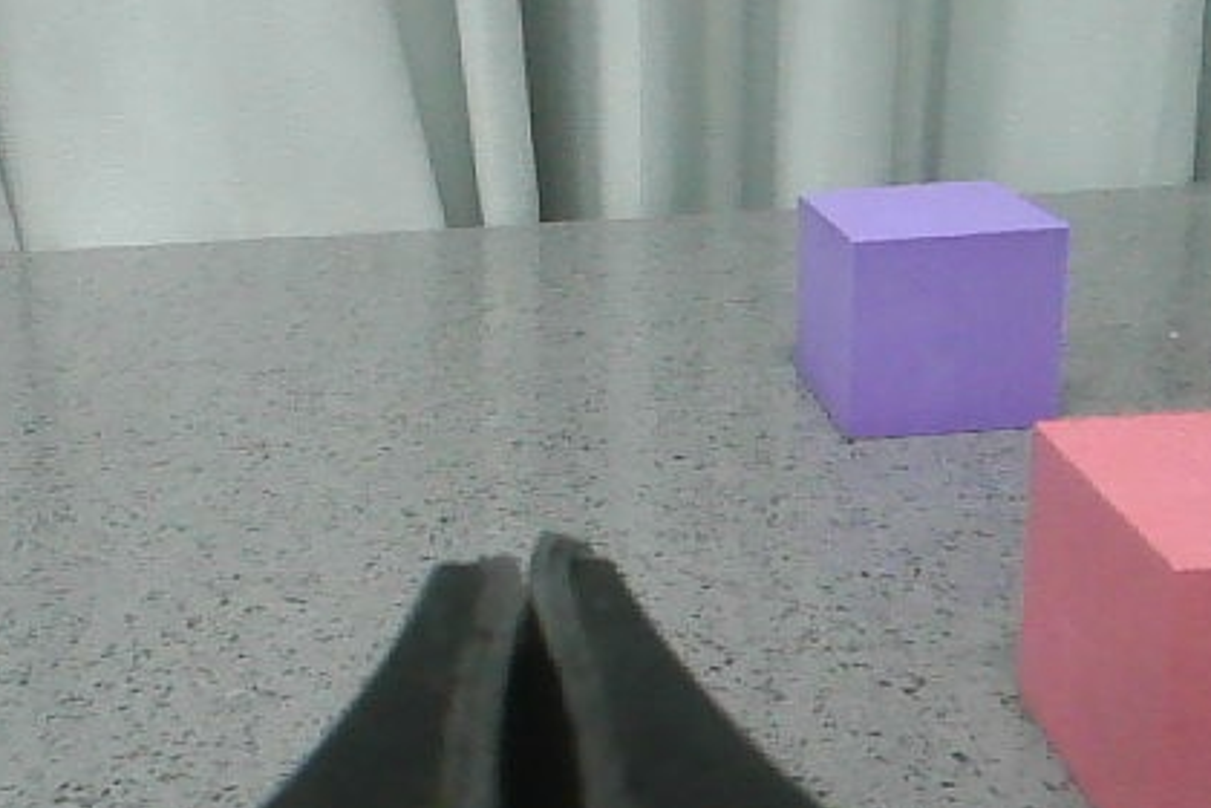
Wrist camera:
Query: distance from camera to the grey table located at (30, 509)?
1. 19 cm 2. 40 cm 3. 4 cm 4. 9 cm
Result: 2
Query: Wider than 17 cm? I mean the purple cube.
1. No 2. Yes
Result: 1
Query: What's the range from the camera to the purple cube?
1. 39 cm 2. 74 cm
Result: 1
